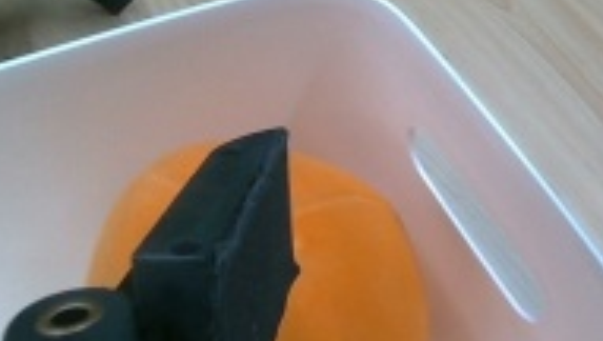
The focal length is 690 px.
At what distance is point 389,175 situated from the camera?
0.888 ft

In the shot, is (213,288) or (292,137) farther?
(292,137)

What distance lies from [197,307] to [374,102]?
197 mm

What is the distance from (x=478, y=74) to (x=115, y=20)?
0.754ft

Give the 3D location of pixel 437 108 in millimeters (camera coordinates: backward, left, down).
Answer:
(-228, -46, -21)

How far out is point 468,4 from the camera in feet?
1.455

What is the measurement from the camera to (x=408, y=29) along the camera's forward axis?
0.742 ft

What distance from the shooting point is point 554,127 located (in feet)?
1.255

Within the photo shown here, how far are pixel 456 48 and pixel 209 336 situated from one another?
37.6 centimetres

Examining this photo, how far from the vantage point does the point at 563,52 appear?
0.415 m

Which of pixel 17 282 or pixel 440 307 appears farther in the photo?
pixel 17 282

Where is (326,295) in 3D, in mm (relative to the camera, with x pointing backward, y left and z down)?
(-186, -8, 33)

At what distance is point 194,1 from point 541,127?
0.236 metres

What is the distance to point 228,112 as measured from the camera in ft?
0.893

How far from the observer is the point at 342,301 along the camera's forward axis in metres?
0.188

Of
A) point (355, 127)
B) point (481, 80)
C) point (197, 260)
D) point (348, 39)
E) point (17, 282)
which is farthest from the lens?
point (481, 80)

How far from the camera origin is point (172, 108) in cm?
26.1

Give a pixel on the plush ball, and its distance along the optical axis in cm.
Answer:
(358,317), 19.1 cm
